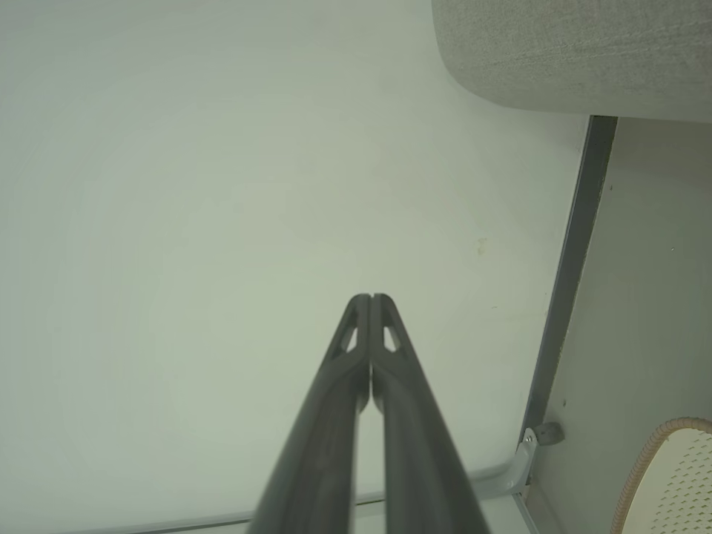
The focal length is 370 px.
The estimated depth of the spot at pixel (549,362) from the camera is 29.1 in.
Relative to the camera, the spot at pixel (275,228) sits at a depth of 22.4 in.
The camera sees the spot at pixel (677,222) at a depth of 17.9 in.
As far as I can tell, the spot at pixel (681,78) is 6.3 in from the camera.
The camera sees the spot at pixel (7,413) at a depth of 25.1 in.
